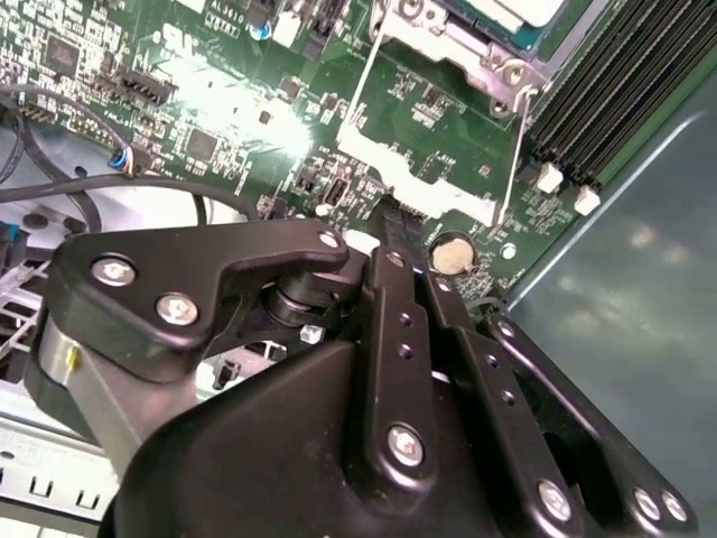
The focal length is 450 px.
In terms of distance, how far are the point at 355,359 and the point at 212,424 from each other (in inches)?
1.29

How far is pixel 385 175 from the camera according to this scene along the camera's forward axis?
18.8cm

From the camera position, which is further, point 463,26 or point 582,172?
point 582,172

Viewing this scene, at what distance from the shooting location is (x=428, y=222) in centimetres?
20.7

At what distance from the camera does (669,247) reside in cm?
19.4

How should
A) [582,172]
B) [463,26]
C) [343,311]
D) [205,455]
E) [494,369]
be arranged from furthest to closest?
[582,172] > [463,26] > [343,311] > [494,369] > [205,455]

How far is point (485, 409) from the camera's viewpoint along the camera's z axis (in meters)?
0.079

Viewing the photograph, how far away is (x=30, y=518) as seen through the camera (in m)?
0.187

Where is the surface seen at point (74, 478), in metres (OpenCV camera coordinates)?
(-0.115, 0.086, 0.179)

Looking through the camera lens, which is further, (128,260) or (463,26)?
(463,26)

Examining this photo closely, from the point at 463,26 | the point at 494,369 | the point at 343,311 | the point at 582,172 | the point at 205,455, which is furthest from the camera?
the point at 582,172

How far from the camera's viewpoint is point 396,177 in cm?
18.8

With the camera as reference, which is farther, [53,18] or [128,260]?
[53,18]

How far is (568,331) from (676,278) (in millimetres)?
53

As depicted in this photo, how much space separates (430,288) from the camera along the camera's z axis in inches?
4.82

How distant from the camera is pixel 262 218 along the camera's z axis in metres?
0.206

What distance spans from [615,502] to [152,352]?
0.083 meters

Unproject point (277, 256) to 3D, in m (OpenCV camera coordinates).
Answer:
(-0.017, -0.002, 0.098)

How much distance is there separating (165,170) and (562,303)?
194 millimetres

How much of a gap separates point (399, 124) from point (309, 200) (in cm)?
5.1

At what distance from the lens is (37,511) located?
0.186 metres

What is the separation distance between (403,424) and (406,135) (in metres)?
0.142

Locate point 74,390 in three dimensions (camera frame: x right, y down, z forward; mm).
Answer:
(-47, 20, 73)
